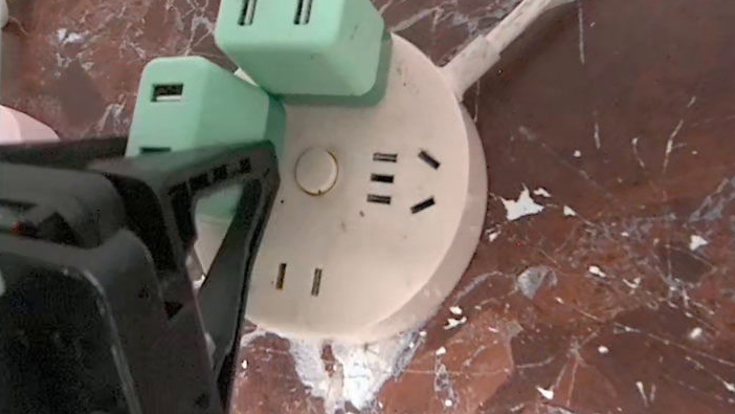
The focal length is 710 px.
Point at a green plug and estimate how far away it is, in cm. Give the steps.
Pixel: (306, 40)
Edge pixels: (215, 33), (387, 33)
Size in the image = 387 − 215 = 172 px
Physical size ≈ 5.1 cm
Distance = focal length × physical size ÷ size in the image = 710 × 5.1 ÷ 172 = 21.1 cm
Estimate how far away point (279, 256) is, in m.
0.231
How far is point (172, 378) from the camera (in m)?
0.143
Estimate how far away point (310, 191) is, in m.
0.231
